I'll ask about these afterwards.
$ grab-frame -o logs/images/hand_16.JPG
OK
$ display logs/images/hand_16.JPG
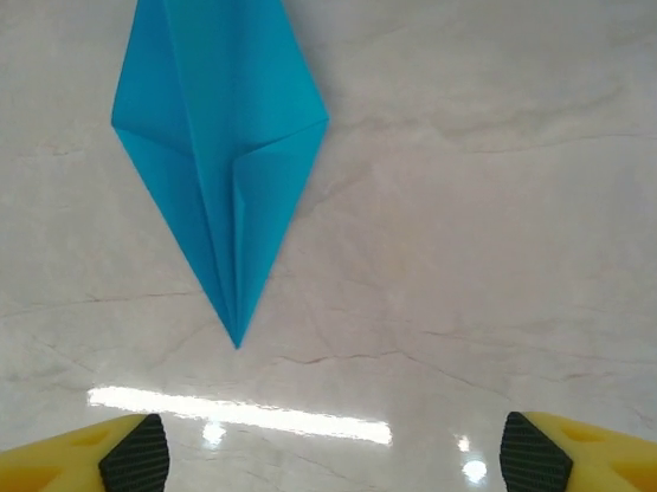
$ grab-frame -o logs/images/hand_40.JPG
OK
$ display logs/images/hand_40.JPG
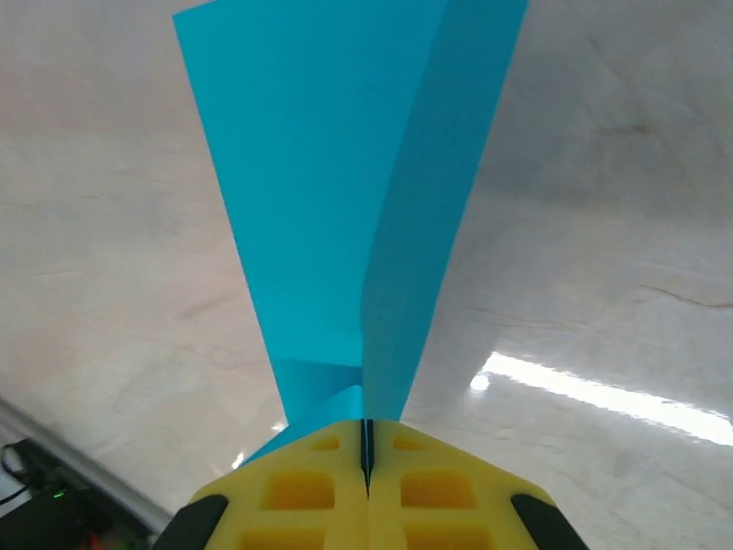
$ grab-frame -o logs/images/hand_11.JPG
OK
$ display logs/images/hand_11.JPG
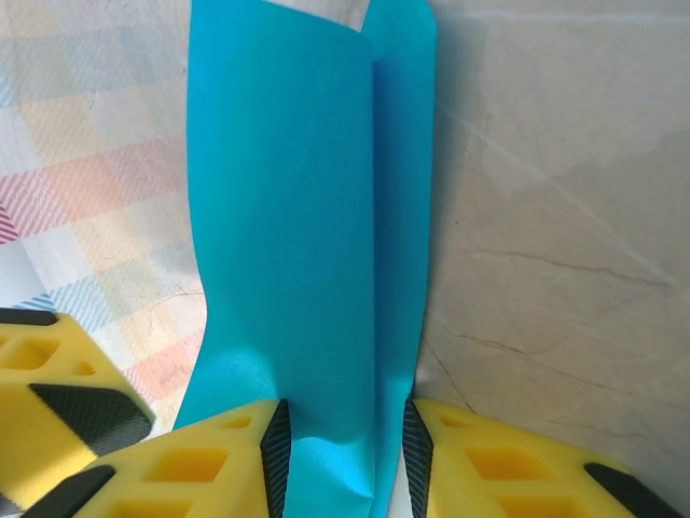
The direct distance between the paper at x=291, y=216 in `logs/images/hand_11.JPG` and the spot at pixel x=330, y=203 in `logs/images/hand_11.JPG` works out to 0.8 cm.
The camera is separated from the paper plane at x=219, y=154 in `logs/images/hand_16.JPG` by 22.2 cm.
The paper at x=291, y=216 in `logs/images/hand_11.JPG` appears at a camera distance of 7.4 cm.
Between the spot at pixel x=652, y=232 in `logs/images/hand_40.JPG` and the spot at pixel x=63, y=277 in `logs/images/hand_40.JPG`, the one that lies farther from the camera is the spot at pixel x=63, y=277 in `logs/images/hand_40.JPG`.
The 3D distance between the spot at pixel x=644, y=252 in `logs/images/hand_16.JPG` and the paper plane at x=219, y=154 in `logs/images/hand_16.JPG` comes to 22.2 cm.
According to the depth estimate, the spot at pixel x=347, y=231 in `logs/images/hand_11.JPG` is 7.2 cm from the camera.
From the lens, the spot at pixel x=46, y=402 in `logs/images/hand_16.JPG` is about 26.4 cm away.
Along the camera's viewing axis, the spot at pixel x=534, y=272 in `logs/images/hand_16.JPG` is 24.5 cm out.
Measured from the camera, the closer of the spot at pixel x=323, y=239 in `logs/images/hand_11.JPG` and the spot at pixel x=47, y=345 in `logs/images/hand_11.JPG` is the spot at pixel x=323, y=239 in `logs/images/hand_11.JPG`.
